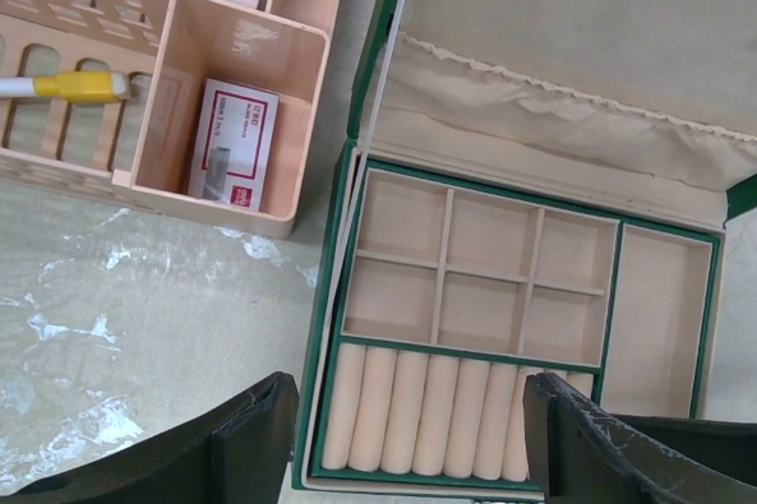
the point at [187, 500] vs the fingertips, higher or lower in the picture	lower
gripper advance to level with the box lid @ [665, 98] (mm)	148
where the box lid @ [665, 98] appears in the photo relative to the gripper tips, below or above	above
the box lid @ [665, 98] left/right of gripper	right
